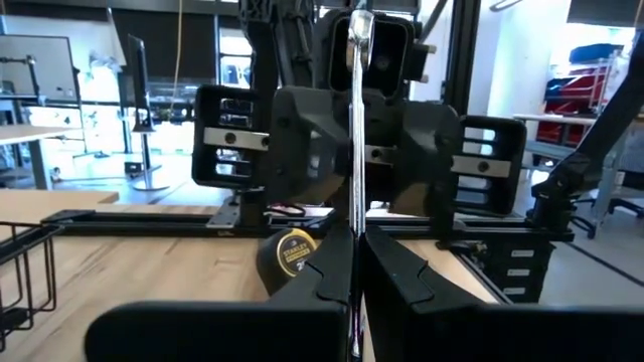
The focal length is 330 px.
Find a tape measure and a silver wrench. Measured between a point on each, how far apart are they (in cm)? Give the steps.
Tape measure: at (285, 250), depth ≈ 41.8 cm
Silver wrench: at (360, 23), depth ≈ 13.8 cm
Difference across the image ≈ 16.8 cm
Depth difference = 41.8 - 13.8 = 28.0 cm
Distance = √(difference across the image² + depth difference²) = √(16.8² + 28.0²) = 32.7 cm
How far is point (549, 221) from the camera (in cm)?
64.4
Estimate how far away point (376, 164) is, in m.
0.190
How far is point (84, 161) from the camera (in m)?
3.839
